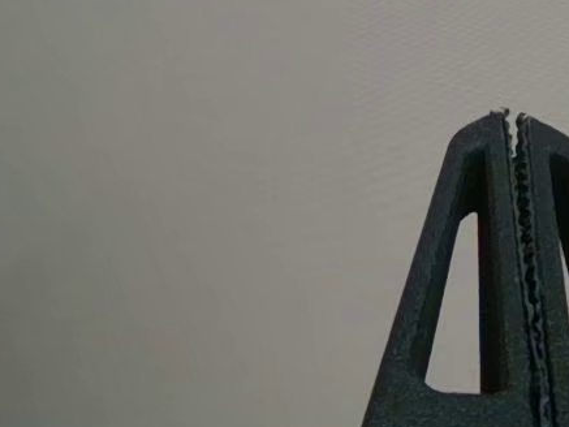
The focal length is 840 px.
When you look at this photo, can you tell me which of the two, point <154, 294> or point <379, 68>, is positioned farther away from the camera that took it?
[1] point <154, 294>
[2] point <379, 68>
1
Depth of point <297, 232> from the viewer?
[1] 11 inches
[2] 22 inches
2
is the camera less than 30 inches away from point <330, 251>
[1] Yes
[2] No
1
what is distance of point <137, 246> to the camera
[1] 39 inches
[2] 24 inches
2
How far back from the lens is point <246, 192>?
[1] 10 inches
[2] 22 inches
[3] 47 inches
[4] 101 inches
2
